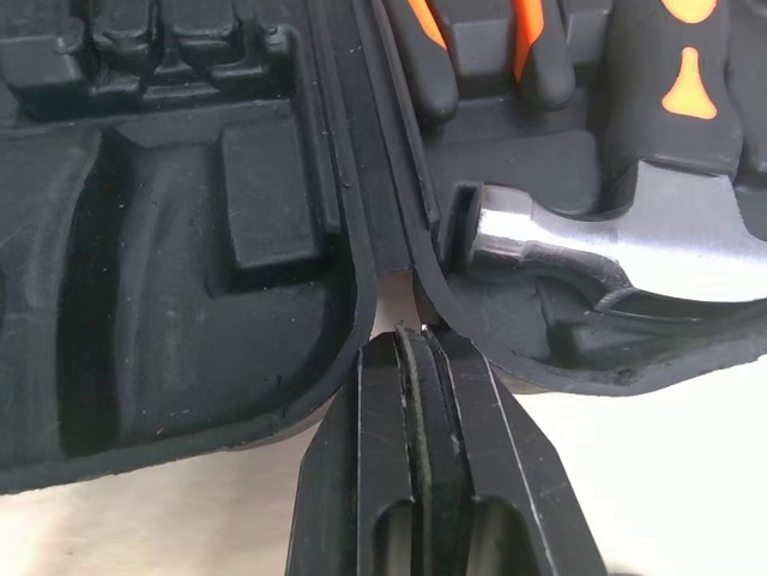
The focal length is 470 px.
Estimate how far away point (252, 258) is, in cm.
11.8
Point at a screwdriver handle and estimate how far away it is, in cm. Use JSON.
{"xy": [672, 113], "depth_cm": 12.6}
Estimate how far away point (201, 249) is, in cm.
12.4
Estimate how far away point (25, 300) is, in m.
0.104
